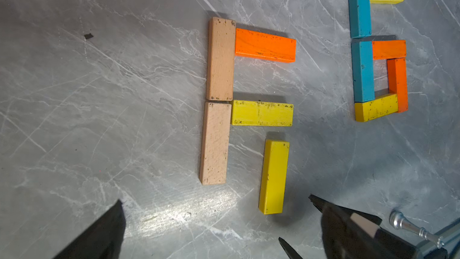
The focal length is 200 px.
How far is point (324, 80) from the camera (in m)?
0.31
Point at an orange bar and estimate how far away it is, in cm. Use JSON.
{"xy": [386, 50], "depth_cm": 33.7}
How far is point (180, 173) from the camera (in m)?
0.23
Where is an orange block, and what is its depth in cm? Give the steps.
Position in the image: (256, 45)
Edge pixels: (263, 59), (267, 34)
Apparent size = √((267 - 263)² + (59 - 34)²) = 25 px
True size ≈ 3.0 cm
Depth = focal length × true size / apparent size = 200 × 3.0 / 25 = 24.0 cm
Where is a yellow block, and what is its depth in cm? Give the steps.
Position in the image: (274, 173)
Edge pixels: (269, 213), (278, 141)
Apparent size = √((278 - 269)² + (213 - 141)²) = 73 px
True size ≈ 8.9 cm
Depth = focal length × true size / apparent size = 200 × 8.9 / 73 = 24.4 cm
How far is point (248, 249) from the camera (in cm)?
27.0
